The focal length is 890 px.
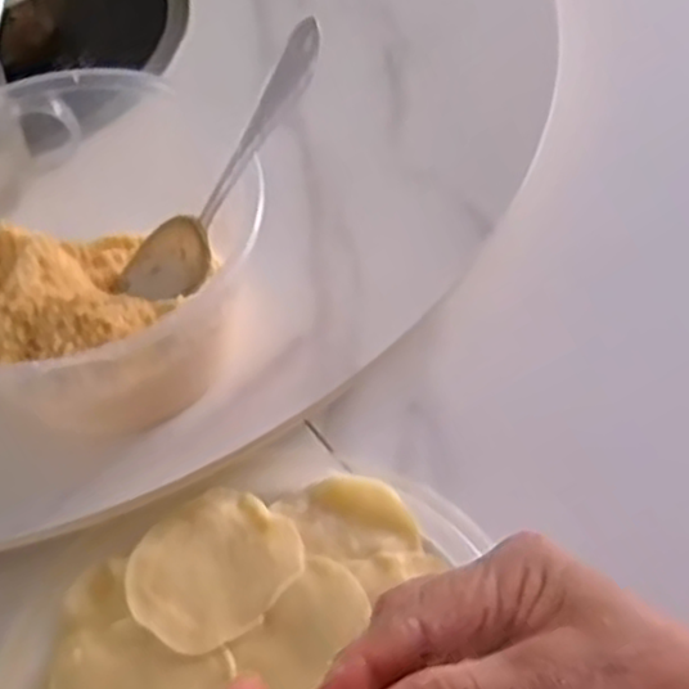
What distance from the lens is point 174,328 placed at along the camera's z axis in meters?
0.39

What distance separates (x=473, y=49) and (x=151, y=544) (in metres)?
0.35

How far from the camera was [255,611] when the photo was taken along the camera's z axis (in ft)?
1.28

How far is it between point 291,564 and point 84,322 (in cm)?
14.2

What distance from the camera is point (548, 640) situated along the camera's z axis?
0.27 metres

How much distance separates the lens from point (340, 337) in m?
0.45

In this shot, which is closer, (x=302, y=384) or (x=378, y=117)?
(x=302, y=384)

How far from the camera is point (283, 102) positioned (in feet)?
1.21

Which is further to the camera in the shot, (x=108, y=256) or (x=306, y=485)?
(x=108, y=256)

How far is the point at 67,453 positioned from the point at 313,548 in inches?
4.89

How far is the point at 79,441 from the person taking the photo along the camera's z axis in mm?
422

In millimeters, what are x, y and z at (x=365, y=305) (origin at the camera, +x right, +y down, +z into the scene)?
(11, -20, 466)

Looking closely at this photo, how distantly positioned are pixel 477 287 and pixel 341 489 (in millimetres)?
138

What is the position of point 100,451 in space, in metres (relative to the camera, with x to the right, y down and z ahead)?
(-0.115, 0.051, 0.423)

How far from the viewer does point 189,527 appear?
1.374ft

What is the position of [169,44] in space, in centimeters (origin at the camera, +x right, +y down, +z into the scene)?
(-11.2, -19.2, 60.4)

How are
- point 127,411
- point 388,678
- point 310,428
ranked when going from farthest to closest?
1. point 310,428
2. point 127,411
3. point 388,678

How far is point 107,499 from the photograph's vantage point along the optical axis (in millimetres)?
413

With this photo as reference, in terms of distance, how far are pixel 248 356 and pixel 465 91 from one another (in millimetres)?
223

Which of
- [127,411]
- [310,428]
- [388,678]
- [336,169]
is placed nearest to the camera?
[388,678]

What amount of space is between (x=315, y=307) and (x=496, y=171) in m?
0.13

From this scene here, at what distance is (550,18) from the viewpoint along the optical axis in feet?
1.89

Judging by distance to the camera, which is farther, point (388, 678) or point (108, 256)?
point (108, 256)
